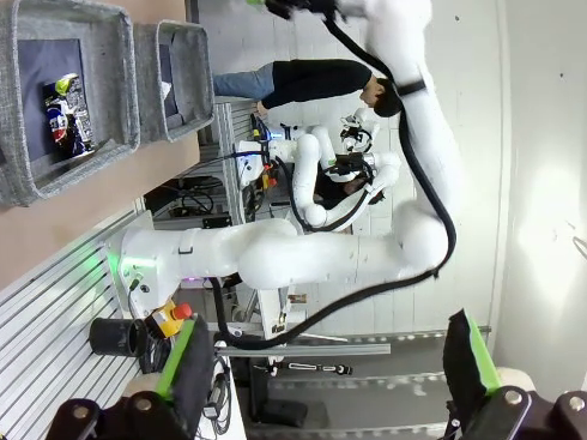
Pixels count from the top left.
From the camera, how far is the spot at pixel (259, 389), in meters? The spot at pixel (259, 389) sits about 2.896m away.
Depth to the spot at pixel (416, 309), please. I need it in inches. Approximately 160.4in.
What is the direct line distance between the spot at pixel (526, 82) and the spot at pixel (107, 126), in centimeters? approx 318.6cm
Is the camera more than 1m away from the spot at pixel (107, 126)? no
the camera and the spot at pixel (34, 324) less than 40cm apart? no
